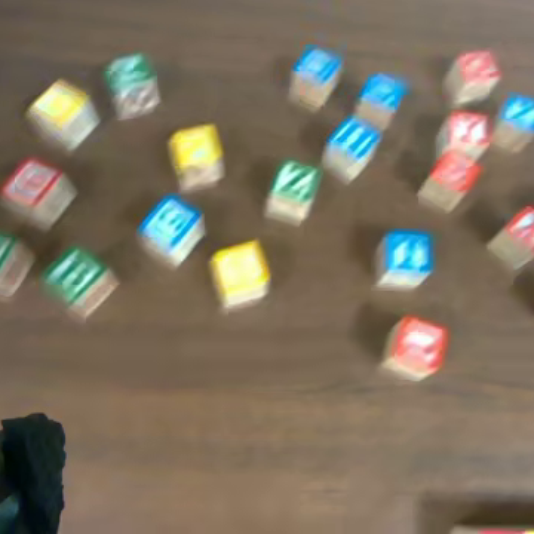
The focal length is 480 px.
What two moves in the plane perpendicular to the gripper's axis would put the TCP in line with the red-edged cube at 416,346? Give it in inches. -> 3.0 in to the right, then 4.4 in down
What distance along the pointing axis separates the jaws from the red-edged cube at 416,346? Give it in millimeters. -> approx. 190 mm
